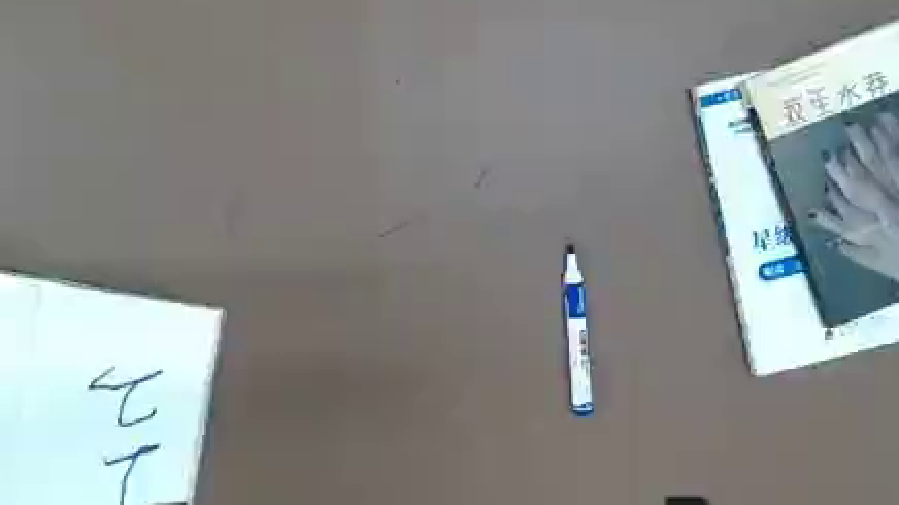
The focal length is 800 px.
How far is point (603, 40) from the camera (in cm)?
62.7
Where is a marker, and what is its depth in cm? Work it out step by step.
Pixel: (578, 332)
Endpoints: (570, 246), (583, 416)
Span in pixels = sqrt((583 - 570)^2 + (416 - 246)^2) = 170 px
Actual span ≈ 13.8 cm
Distance = focal length * actual span / span in pixels = 800 * 13.8 / 170 = 64.9 cm
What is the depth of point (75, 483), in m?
0.628
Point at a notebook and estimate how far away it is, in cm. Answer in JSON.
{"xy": [17, 394], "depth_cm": 62.0}
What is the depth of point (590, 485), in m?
0.653
